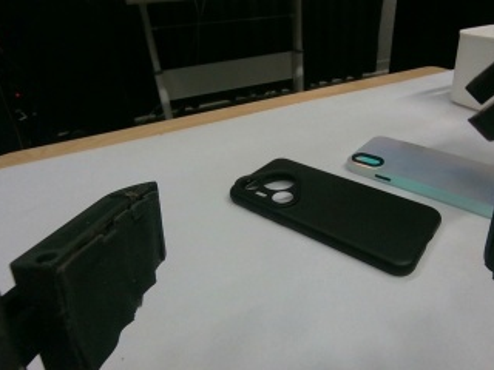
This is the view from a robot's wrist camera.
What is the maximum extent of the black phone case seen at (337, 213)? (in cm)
15.7
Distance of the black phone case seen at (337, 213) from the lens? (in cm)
26.0
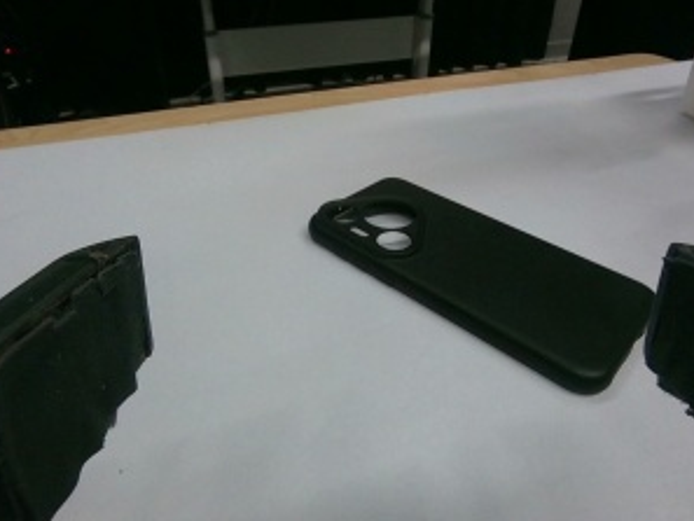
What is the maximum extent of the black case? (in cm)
15.9
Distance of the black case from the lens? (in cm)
23.8
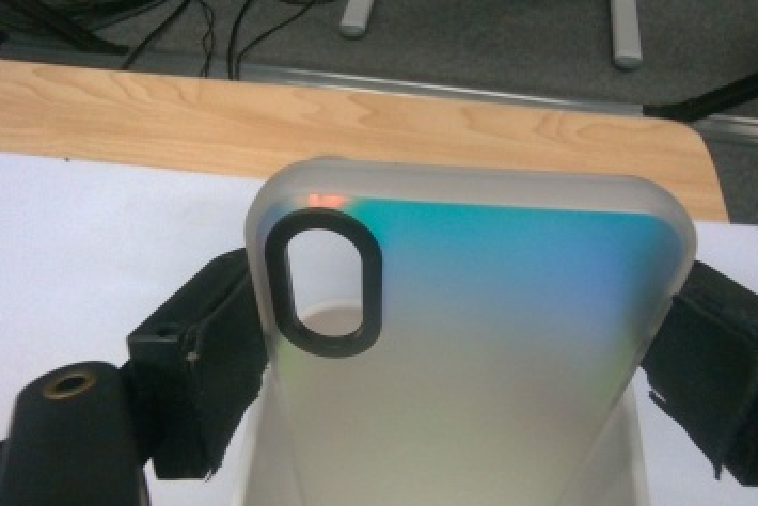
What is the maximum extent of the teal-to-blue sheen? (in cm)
4.4
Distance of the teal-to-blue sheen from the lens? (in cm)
6.9
